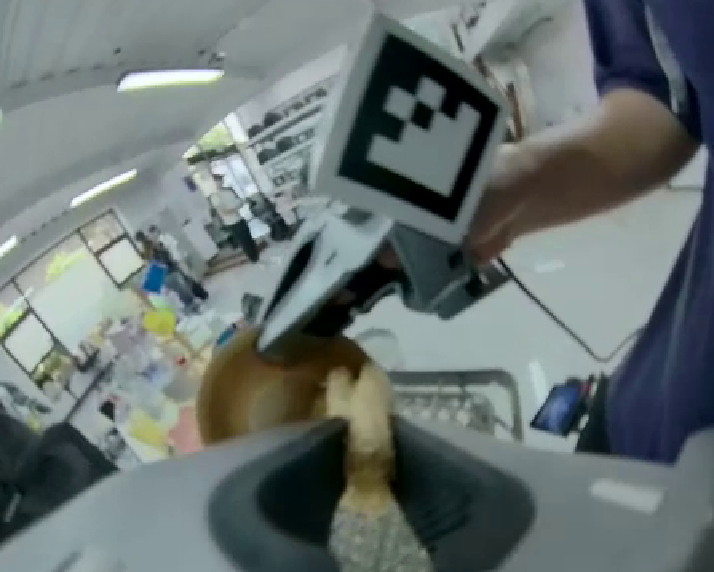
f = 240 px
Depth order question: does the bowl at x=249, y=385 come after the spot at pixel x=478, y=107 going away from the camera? Yes.
